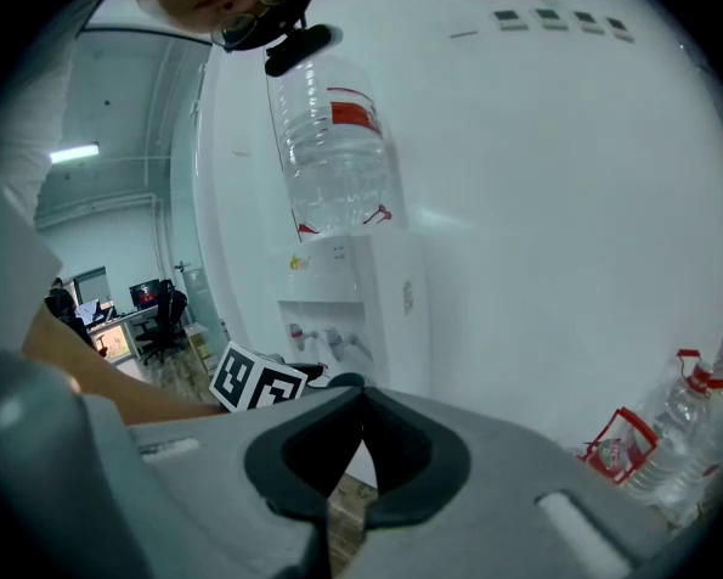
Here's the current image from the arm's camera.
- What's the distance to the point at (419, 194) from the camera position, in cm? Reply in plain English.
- In camera coordinates, the point at (419, 194) has a depth of 43.6 cm.
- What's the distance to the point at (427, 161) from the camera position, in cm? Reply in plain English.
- In camera coordinates, the point at (427, 161) has a depth of 40.1 cm.
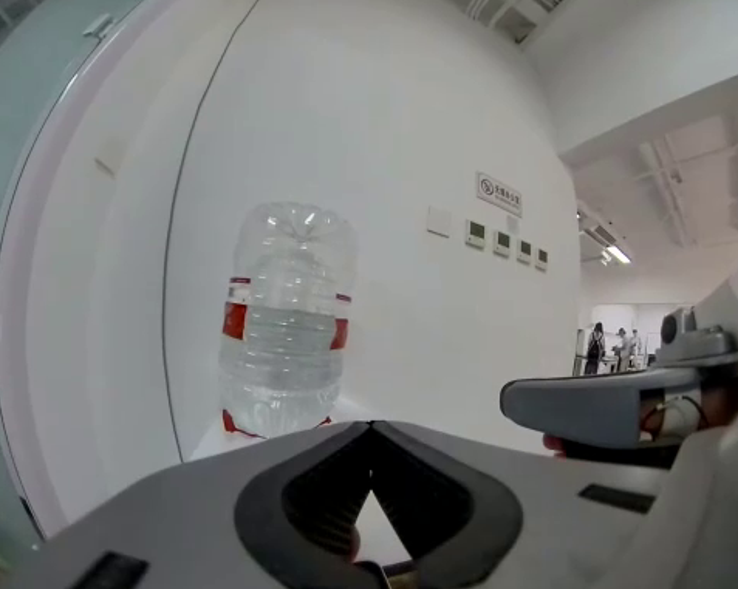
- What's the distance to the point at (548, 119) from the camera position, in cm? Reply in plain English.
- In camera coordinates, the point at (548, 119) has a depth of 106.3 cm.
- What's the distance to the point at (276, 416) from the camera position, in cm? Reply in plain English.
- In camera coordinates, the point at (276, 416) has a depth of 36.6 cm.
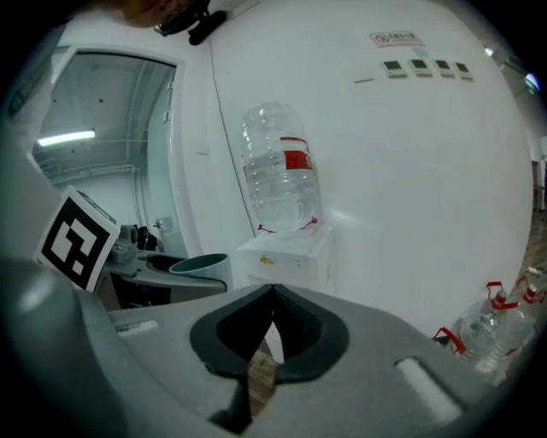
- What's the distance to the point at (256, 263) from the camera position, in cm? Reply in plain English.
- In camera coordinates, the point at (256, 263) has a depth of 41.0 cm.
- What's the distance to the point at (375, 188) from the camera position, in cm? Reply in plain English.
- In camera coordinates, the point at (375, 188) has a depth of 40.8 cm.
